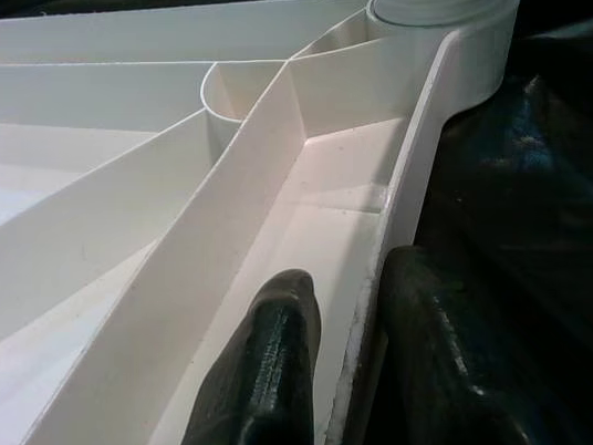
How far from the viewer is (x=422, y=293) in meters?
0.075

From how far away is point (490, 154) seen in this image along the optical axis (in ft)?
0.576

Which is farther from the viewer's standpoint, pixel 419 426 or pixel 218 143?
pixel 218 143

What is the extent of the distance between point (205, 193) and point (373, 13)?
0.375 feet

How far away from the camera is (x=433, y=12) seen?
0.577ft

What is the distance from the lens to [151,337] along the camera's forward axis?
0.121 m

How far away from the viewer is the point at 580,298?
0.129 m

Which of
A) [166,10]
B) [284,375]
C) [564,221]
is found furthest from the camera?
[166,10]

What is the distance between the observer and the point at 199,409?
6.5 cm

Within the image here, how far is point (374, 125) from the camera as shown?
202mm

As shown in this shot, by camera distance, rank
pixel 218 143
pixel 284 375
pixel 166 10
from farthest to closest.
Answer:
pixel 166 10 > pixel 218 143 > pixel 284 375

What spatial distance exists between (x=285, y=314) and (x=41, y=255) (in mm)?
126

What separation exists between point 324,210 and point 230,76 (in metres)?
0.078

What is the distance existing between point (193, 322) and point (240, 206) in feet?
0.150

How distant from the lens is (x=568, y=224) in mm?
148

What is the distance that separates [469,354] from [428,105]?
0.358 ft

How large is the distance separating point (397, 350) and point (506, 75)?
0.170 m

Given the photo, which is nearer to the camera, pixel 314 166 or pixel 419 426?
pixel 419 426

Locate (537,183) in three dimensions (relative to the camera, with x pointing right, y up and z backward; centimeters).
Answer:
(8.8, 1.4, -16.2)

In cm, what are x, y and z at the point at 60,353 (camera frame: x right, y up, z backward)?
(-8.0, -4.5, -15.3)

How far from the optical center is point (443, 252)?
0.488ft

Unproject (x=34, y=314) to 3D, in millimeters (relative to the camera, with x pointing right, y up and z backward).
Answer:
(-98, -35, -169)

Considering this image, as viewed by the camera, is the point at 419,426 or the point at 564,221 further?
the point at 564,221
